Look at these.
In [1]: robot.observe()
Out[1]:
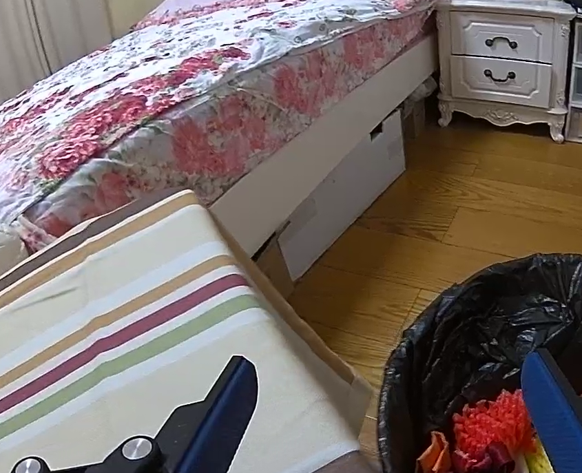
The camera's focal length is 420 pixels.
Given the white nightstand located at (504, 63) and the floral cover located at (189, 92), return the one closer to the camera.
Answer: the floral cover
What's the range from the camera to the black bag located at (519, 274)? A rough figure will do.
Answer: around 29 cm
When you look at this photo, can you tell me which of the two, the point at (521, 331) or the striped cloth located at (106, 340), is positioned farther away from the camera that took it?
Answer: the point at (521, 331)
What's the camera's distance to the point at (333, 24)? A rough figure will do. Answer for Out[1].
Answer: around 98 cm
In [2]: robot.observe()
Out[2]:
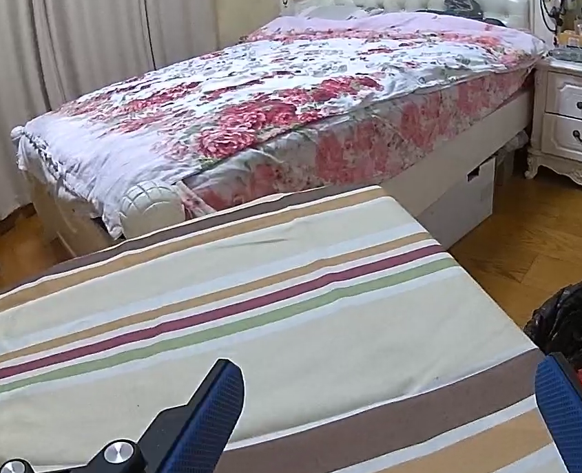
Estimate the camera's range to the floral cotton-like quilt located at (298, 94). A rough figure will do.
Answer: around 84 cm
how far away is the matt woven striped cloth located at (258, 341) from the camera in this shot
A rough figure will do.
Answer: around 28 cm
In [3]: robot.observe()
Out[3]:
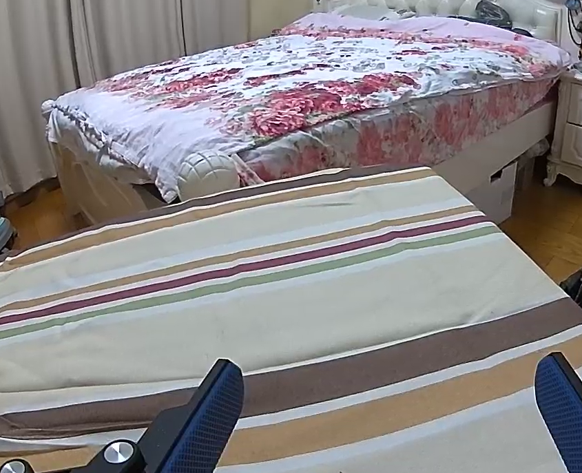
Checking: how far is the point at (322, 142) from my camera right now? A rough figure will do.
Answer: around 75 cm
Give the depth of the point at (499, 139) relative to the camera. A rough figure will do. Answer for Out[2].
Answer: around 140 cm
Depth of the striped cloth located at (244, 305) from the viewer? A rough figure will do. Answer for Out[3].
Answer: around 32 cm
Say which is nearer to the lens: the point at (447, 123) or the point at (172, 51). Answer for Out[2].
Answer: the point at (447, 123)
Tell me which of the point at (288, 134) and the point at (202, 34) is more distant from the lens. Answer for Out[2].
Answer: the point at (202, 34)
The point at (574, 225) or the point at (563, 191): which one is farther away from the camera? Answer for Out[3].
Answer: the point at (563, 191)
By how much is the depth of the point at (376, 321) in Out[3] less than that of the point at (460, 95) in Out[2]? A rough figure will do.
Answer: 80 cm
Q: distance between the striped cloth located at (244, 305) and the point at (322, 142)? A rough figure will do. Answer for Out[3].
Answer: around 50 cm
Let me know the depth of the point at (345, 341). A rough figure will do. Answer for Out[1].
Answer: around 98 cm
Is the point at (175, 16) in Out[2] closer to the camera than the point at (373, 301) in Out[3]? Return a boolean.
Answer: false
